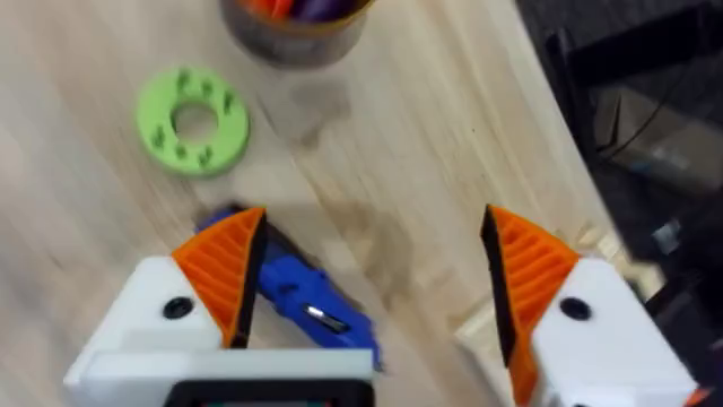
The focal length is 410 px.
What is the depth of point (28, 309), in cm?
33.2
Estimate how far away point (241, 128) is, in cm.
36.2
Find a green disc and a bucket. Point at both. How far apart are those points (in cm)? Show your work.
Green disc: at (186, 85), depth: about 34.7 cm
Bucket: at (297, 44), depth: about 34.1 cm
Gap across the image: about 9.9 cm
Depth gap = 34.7 - 34.1 = 0.6 cm
Straight-line distance = sqrt(gap across the image^2 + depth gap^2) = sqrt(9.9^2 + 0.6^2) = 9.9 cm
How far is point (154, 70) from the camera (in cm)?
35.5
